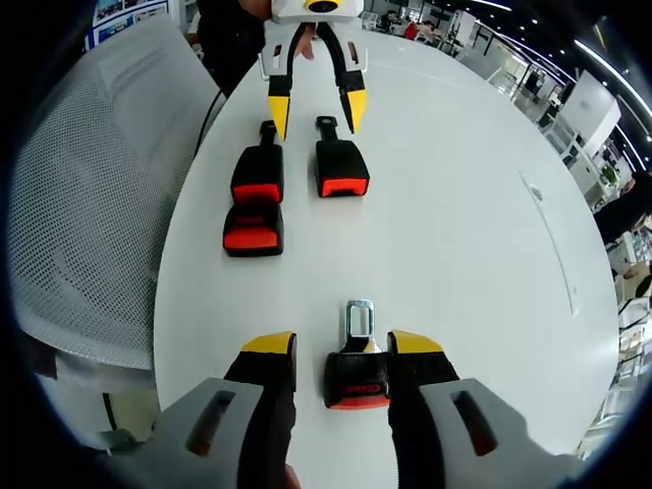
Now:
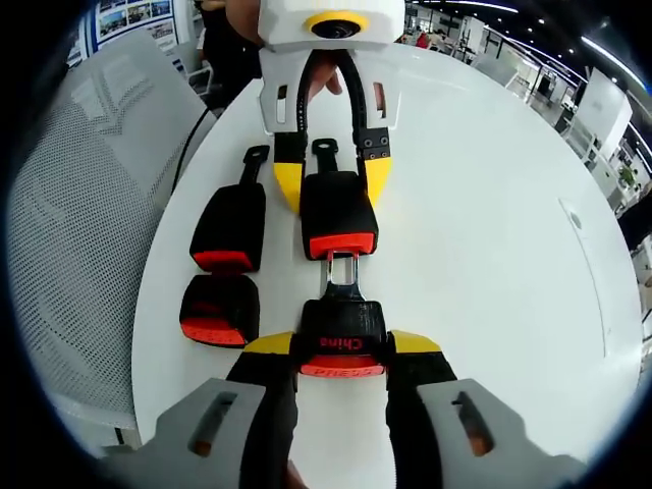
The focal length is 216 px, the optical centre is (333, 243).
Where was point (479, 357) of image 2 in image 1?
[446, 273]
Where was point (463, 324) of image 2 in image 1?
[431, 247]
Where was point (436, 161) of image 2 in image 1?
[412, 137]
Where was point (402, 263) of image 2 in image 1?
[384, 202]
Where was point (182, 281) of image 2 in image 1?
[215, 215]
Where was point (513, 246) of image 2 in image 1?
[473, 202]
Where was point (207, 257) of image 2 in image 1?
[244, 190]
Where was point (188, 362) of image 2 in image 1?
[220, 275]
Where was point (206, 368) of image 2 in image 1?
[237, 277]
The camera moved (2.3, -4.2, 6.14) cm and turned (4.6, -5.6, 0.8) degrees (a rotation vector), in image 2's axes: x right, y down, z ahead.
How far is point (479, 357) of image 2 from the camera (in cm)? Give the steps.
Same point in image 1: (446, 273)
Lens distortion: too large to triangulate
Estimated depth ≈ 11.7 cm
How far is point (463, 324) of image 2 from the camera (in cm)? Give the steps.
Same point in image 1: (431, 247)
Lens distortion: too large to triangulate
Estimated depth ≈ 13.2 cm
